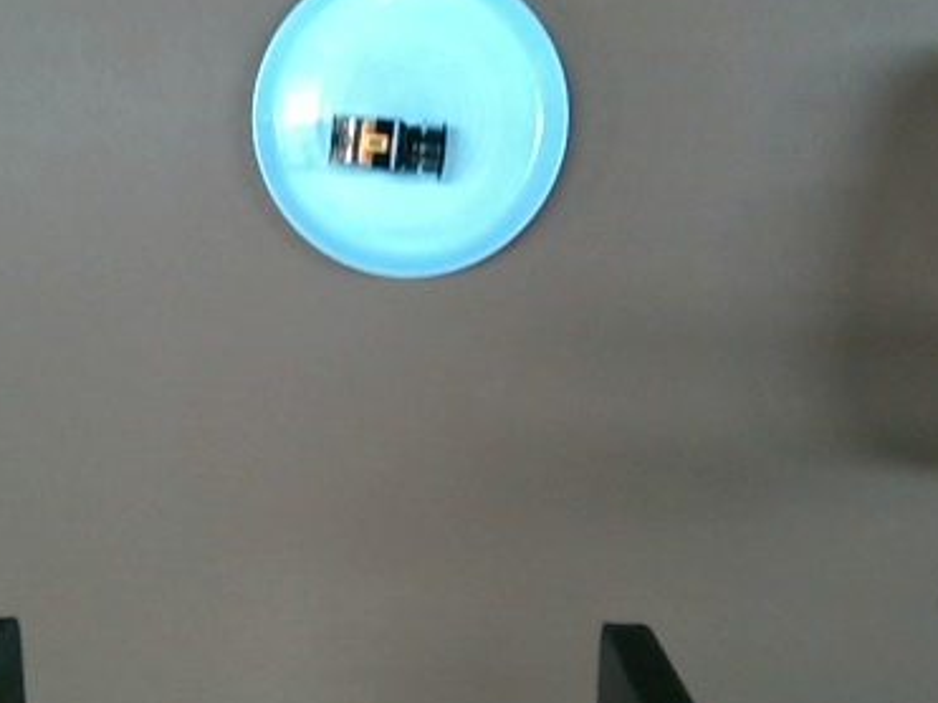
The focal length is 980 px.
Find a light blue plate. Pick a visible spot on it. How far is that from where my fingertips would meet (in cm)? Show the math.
Where the fingertips would meet: at (310, 677), depth ≈ 16.4 cm
Light blue plate: at (405, 36), depth ≈ 58.4 cm
Ahead = object depth - fingertip depth = 58.4 - 16.4 = 42.0 cm
Right of the fingertips ≈ 3.0 cm
Down from the fingertips ≈ -22.3 cm
Distance = sqrt(ahead^2 + right^2 + down^2) = sqrt(42.0^2 + 3.0^2 + (-22.3)^2) = 47.6 cm
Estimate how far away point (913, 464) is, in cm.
60.8
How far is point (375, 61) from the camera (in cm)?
58.7
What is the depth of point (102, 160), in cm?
60.9
